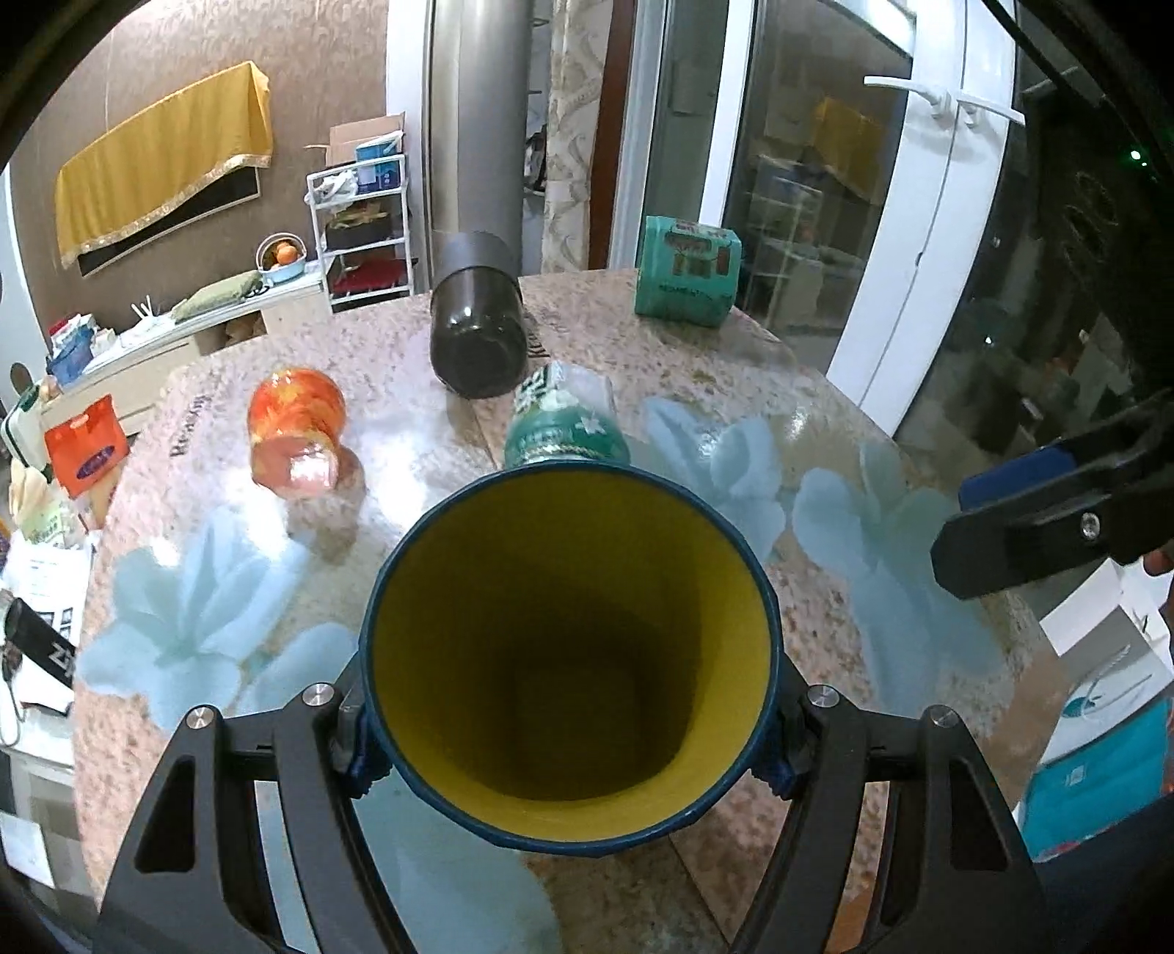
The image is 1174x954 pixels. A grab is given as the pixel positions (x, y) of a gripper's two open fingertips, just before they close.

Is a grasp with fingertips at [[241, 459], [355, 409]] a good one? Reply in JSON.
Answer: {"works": true}

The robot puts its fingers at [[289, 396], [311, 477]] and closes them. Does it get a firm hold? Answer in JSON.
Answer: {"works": true}

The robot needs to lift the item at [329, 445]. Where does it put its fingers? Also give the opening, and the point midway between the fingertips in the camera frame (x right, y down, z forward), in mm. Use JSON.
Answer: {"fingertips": [[239, 447], [359, 415]], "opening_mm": 82, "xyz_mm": [-166, -33, 227]}

